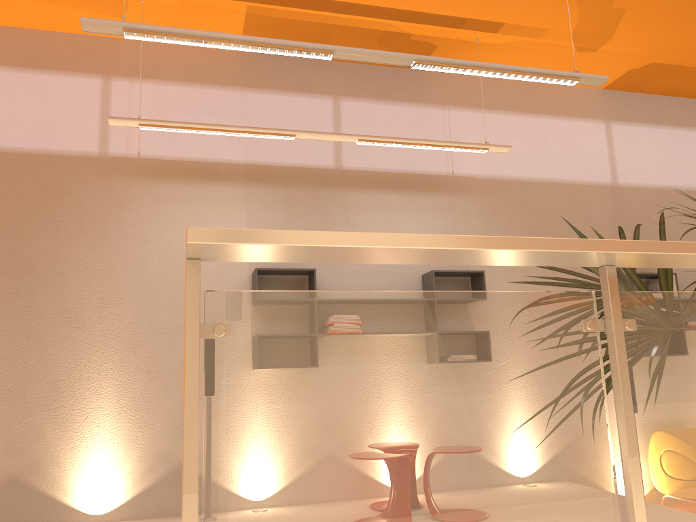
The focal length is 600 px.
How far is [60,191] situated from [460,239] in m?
4.32

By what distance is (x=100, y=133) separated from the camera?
4897 mm

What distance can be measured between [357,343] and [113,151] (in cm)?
419

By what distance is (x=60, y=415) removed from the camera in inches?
174

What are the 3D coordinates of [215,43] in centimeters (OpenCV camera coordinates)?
(-74, -121, 336)

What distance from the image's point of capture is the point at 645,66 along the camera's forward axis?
232 inches

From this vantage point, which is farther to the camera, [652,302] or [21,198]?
[21,198]

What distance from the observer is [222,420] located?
1.22m

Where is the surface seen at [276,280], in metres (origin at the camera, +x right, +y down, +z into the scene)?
(-0.59, 0.16, 5.04)

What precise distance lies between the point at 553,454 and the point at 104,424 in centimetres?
393

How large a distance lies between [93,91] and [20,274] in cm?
159

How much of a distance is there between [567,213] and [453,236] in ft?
16.7

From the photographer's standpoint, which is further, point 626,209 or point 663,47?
point 626,209

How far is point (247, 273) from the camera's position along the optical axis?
16.4ft

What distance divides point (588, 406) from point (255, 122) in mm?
4351

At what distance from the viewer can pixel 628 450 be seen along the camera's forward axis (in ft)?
4.60

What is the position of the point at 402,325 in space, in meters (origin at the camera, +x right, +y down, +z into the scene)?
(0.12, 0.15, 1.36)

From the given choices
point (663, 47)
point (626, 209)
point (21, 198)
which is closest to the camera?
point (21, 198)

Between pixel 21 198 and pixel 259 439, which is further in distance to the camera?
pixel 21 198

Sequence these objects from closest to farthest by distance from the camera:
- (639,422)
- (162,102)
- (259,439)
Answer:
(259,439), (639,422), (162,102)

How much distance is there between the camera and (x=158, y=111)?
5.06m

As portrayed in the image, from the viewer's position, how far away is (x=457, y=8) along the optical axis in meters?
4.85

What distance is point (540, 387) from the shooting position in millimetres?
1417
